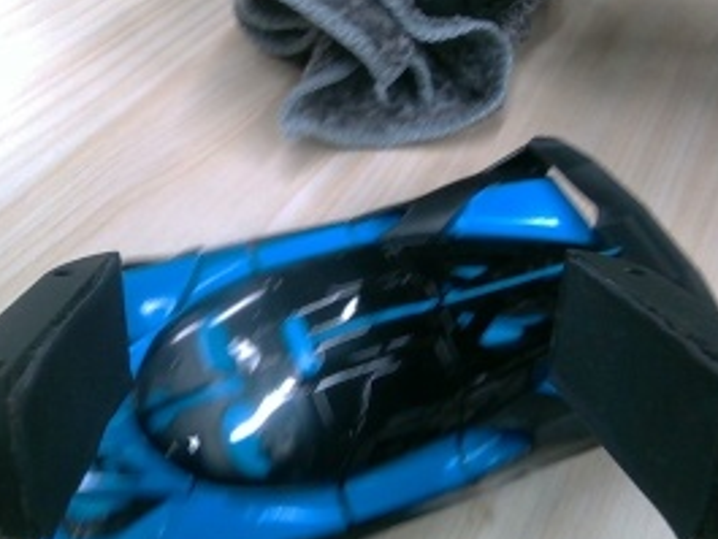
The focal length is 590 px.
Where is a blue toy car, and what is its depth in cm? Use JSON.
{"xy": [340, 342], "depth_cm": 11.4}
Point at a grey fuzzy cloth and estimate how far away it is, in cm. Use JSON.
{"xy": [407, 69], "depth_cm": 18.5}
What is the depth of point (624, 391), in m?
0.08
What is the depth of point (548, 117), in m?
0.20
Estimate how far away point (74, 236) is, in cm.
15.8
